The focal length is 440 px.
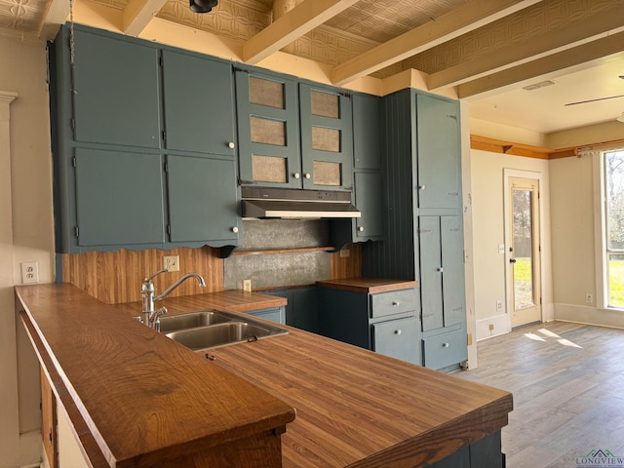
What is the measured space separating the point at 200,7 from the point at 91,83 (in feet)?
3.08

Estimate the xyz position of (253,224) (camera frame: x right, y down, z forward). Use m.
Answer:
(-0.47, -0.07, 3.49)

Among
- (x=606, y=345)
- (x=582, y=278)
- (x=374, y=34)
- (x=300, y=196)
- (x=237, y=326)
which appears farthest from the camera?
(x=582, y=278)

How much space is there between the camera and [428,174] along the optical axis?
385 centimetres

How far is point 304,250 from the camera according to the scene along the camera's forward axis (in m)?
3.69

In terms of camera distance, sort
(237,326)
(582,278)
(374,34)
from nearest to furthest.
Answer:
(237,326) < (374,34) < (582,278)

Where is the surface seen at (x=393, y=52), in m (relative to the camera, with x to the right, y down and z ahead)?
(0.59, -1.31, 3.18)

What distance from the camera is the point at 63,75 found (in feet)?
7.89

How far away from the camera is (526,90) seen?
4.56 meters

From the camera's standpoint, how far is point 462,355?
13.6 feet

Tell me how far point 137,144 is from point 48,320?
1.50m

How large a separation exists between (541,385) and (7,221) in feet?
13.8

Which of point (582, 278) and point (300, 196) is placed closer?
point (300, 196)

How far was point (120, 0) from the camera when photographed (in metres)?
2.88

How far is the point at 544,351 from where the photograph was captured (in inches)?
194

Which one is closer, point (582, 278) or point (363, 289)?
point (363, 289)

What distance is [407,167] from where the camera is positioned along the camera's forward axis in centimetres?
375

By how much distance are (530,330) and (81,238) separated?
18.7ft

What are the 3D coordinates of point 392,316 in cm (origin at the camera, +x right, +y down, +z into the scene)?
(65, 66, 356)

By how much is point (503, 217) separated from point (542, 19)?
3.18 metres

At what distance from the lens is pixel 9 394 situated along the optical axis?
2.55 meters

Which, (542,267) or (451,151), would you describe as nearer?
(451,151)

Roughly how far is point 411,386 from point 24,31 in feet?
9.20
